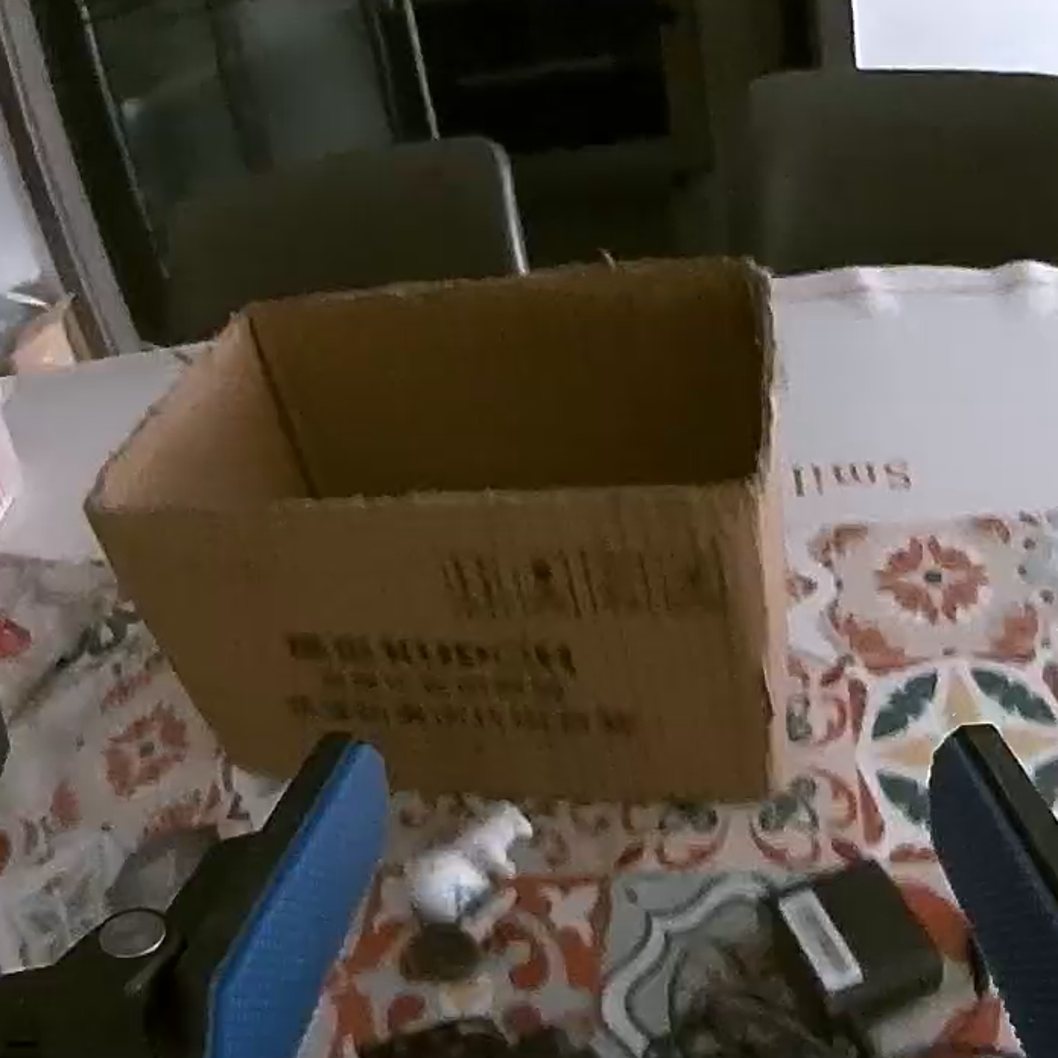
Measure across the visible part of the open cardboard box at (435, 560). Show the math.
True span: about 20.9 cm
Endpoints: (427, 281), (442, 796)
Span in pixels = sqrt((442 - 427)^2 + (796 - 281)^2) = 515 px
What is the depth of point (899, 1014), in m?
0.26
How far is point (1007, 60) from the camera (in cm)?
131.1
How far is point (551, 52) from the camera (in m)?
1.59
